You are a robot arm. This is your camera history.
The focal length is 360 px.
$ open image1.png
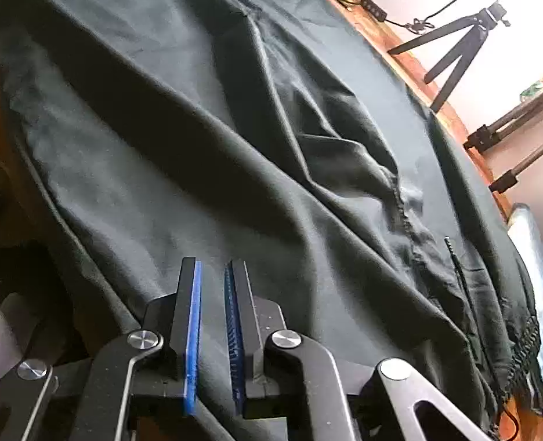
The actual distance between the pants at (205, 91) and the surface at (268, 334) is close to 0.17 metres.
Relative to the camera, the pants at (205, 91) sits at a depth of 0.21 metres.
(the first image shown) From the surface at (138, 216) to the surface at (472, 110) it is 0.64 metres.
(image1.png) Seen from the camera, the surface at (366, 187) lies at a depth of 0.24 metres.
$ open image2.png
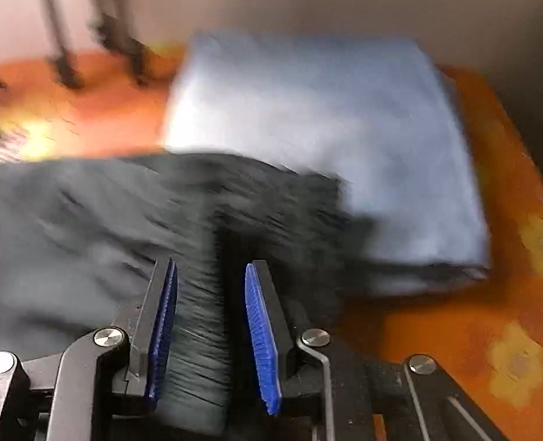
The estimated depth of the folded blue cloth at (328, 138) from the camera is 0.28 metres.
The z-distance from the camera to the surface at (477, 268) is 0.21 metres.
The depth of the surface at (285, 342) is 0.08 metres.
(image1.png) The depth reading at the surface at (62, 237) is 0.13 metres.
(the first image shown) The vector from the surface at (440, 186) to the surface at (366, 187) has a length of 0.19 metres.
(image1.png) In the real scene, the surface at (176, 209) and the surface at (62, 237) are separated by 0.06 metres, point to point.
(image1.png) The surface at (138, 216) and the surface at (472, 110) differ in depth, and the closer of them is the surface at (138, 216).
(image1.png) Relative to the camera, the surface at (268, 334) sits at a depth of 0.09 metres.
